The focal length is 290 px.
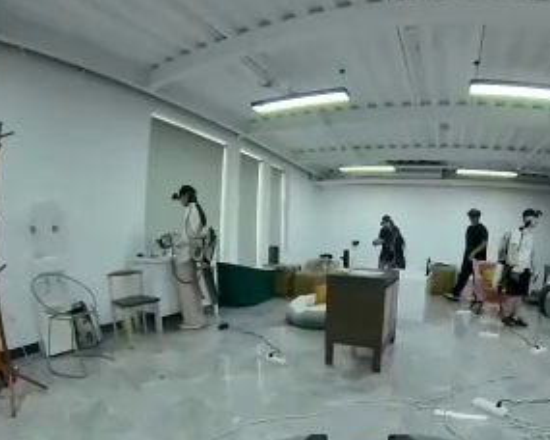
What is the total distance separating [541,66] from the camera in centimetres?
214.8

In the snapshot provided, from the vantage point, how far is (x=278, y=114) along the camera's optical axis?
15.402 ft

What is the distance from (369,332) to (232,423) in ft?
3.963

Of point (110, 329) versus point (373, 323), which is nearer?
point (373, 323)

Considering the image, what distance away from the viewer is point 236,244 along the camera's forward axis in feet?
17.190

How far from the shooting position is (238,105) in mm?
4467

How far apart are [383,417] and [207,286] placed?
8.446 ft

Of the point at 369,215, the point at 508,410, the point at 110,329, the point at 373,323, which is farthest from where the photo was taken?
the point at 369,215

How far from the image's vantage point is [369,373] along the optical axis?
193.7cm

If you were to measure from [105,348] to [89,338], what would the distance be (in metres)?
0.202

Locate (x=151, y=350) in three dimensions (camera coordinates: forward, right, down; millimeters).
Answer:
(2582, -1220, 1155)

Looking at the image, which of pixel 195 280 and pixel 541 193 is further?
pixel 541 193

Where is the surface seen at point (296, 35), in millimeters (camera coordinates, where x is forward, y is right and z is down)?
(2453, 113, -1583)

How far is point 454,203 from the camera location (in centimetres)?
526.5

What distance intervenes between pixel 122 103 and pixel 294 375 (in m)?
3.461

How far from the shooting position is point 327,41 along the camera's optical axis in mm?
2796

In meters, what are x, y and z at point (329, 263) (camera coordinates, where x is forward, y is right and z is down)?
(5.162, 0.955, 0.763)

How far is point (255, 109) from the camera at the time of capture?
369.8 centimetres

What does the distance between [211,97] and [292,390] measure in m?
3.882

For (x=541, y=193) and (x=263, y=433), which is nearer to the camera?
(x=263, y=433)

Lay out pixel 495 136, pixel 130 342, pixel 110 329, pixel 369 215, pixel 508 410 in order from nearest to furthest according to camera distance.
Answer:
1. pixel 508 410
2. pixel 130 342
3. pixel 110 329
4. pixel 495 136
5. pixel 369 215

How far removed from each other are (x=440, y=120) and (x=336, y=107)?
4.857 ft

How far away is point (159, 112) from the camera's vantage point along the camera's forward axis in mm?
3953
